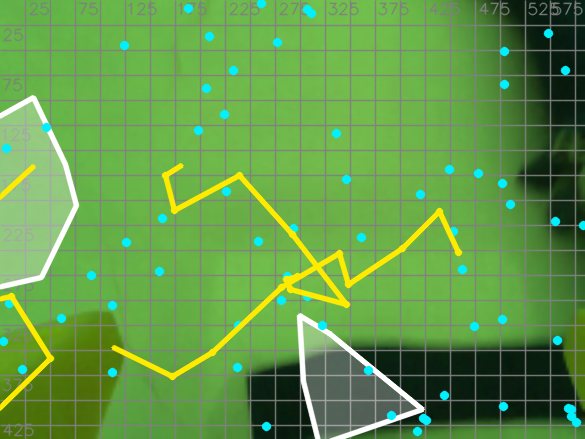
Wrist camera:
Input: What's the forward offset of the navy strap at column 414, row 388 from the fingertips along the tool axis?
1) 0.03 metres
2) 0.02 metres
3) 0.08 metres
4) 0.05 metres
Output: 1
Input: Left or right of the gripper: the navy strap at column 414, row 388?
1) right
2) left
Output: 1
